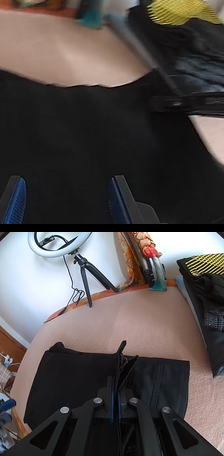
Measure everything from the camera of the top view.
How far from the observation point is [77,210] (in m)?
0.182

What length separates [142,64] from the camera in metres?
0.464

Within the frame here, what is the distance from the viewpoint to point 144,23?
0.476 metres

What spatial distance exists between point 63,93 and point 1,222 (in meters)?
0.197

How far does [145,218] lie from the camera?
85 mm

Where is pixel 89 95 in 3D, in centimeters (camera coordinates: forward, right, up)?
(27.5, -2.3, 1.8)

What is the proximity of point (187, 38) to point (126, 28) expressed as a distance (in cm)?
13.7

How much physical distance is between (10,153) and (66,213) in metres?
0.066

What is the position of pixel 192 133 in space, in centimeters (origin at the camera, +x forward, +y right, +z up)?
(27.2, 8.7, -2.3)

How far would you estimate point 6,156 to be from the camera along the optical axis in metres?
0.190

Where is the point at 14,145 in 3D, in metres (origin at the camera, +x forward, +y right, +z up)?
(0.200, -0.078, -0.027)

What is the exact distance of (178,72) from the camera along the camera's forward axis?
0.407m

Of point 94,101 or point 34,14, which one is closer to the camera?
point 94,101

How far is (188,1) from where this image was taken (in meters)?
0.526

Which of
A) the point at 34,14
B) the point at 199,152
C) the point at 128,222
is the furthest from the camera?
the point at 34,14

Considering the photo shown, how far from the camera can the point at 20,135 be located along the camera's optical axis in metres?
0.209

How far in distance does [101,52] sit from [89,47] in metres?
0.022

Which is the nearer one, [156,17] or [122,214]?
[122,214]

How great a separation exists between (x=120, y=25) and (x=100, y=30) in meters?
0.051

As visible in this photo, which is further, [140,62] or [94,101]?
[140,62]

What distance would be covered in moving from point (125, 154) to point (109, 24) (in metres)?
0.384

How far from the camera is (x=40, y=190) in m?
0.181

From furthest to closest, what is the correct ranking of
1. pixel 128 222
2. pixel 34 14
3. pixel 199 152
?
pixel 34 14
pixel 199 152
pixel 128 222
